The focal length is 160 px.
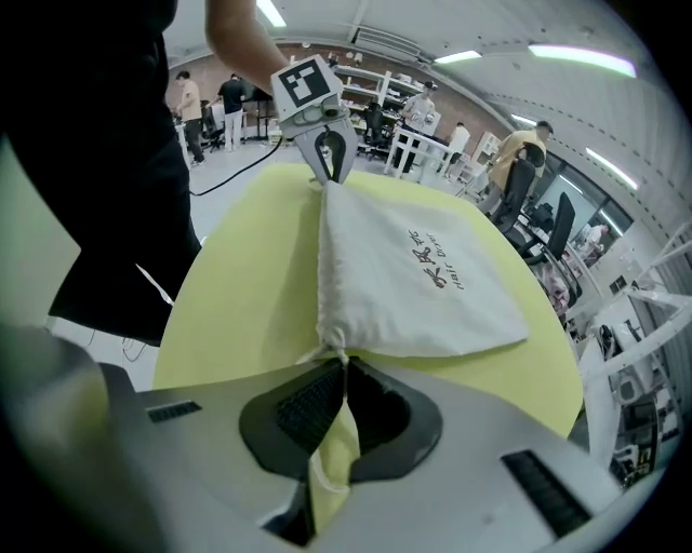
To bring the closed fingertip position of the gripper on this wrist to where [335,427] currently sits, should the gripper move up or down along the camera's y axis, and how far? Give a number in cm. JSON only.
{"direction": "down", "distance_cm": 5.5}

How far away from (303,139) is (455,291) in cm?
29.4

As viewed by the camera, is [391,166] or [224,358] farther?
[391,166]

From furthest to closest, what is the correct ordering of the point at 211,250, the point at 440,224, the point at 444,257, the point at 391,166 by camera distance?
1. the point at 391,166
2. the point at 440,224
3. the point at 444,257
4. the point at 211,250

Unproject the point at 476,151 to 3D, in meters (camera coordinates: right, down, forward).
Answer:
(4.012, -3.942, 3.504)

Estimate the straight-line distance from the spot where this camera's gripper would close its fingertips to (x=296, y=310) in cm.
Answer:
5.4

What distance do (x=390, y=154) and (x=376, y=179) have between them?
266.5 cm

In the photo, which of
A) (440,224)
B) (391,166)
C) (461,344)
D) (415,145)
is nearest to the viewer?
(461,344)

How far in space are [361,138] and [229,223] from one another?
4.129 m

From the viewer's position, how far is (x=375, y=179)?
14.24 inches

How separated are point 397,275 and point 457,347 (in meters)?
0.091

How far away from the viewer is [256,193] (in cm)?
23.6

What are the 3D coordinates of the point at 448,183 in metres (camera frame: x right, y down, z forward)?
(2.546, -2.406, 3.390)

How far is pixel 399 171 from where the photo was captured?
206.3cm

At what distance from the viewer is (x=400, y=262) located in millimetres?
166

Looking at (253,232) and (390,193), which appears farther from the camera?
(390,193)

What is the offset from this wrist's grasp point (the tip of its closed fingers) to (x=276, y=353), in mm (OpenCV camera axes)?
(-49, 7, 10)

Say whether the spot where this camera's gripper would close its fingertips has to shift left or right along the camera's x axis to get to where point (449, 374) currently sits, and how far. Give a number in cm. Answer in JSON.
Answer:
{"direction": "right", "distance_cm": 10.6}

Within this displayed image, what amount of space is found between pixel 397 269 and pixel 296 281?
3.92 inches

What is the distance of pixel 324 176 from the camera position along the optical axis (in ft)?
0.755

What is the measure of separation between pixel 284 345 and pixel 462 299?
0.598 feet

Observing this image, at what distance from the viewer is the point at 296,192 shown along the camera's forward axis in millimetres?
252

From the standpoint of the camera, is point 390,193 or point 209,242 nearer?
point 209,242

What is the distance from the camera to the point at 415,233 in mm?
214

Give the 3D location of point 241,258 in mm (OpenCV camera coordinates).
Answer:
(-113, -21, 156)

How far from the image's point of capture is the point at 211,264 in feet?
0.474

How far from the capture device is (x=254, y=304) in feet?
0.433
